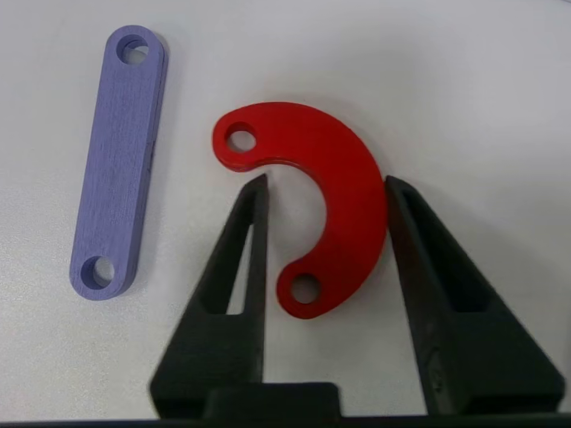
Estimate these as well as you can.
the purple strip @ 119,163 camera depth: 12.1 cm.
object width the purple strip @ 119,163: 2.0 cm.
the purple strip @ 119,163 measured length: 8.8 cm.
